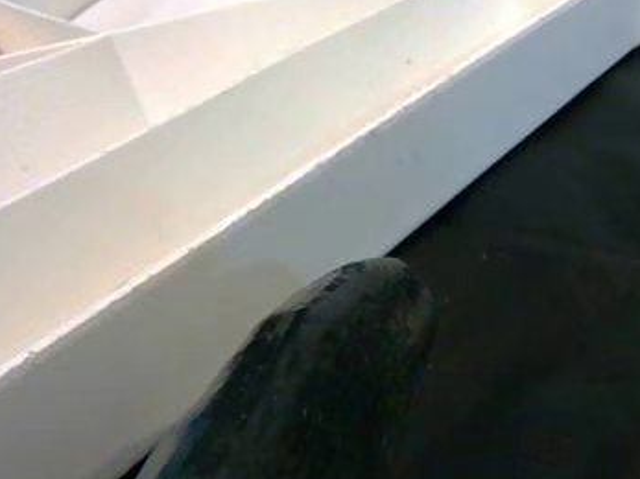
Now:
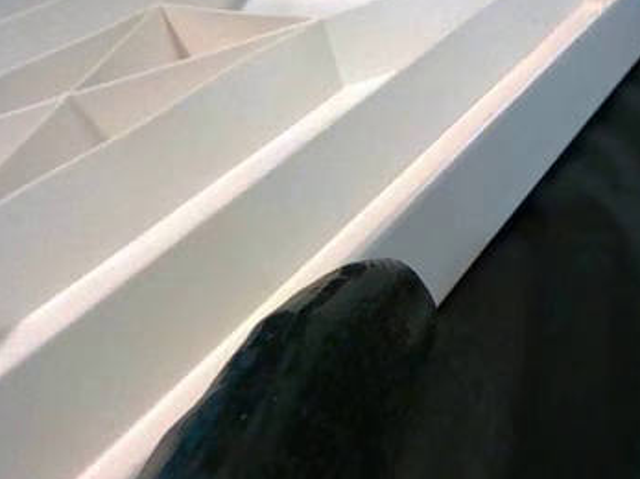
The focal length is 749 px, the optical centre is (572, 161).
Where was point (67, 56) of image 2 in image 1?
out of view
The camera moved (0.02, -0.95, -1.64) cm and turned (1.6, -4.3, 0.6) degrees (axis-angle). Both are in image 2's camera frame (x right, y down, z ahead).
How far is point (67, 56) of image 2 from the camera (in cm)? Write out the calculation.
In image 1: out of view, so can't triangulate
Depth by eye ≈ 30.7 cm
